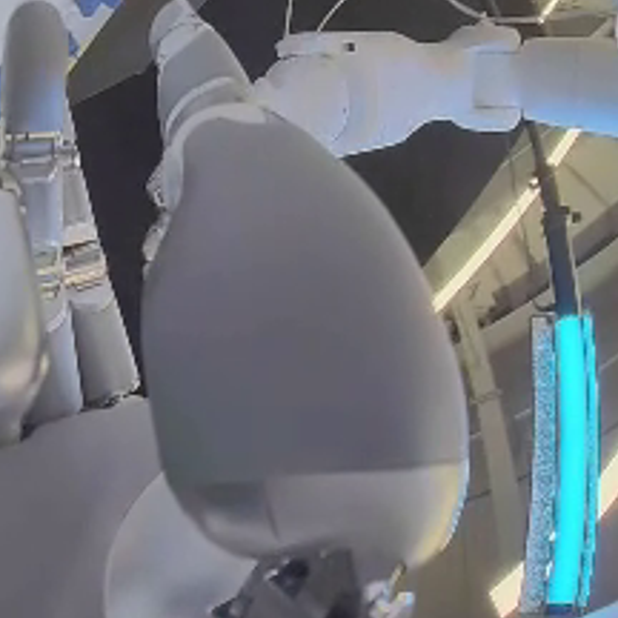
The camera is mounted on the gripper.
measured distance the surface at (442, 15) to the surface at (399, 90) (centimetres): 43.4
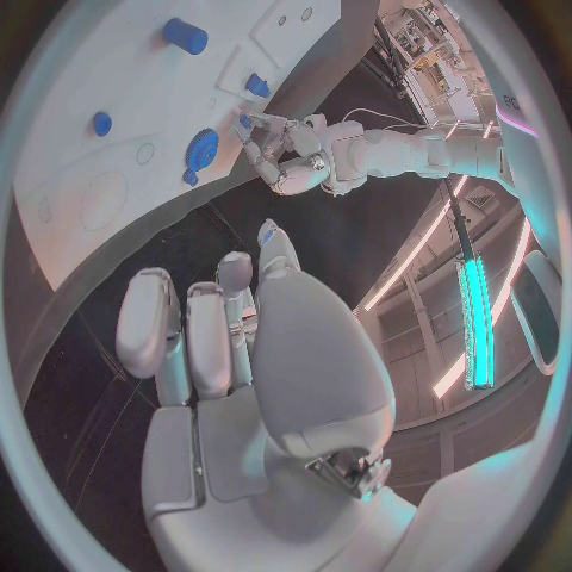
measured distance the surface at (213, 218) to the surface at (217, 155) (centimetres): 50.0
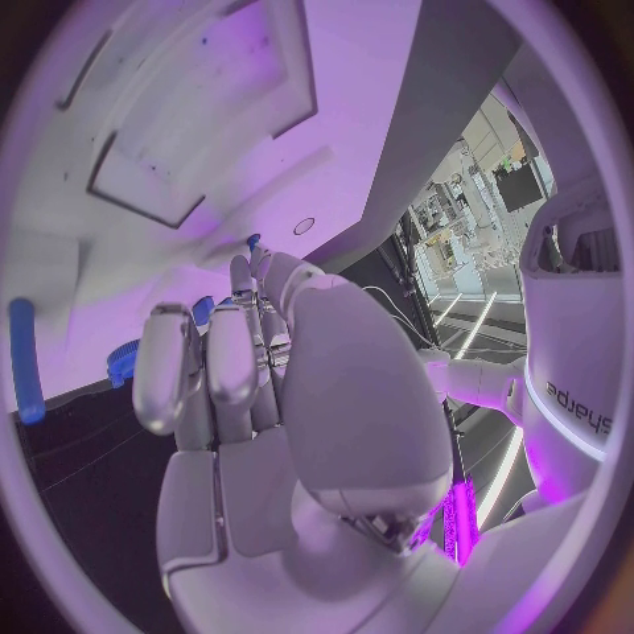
measured distance the surface at (406, 268) to the surface at (379, 163) (centimetres): 61.3
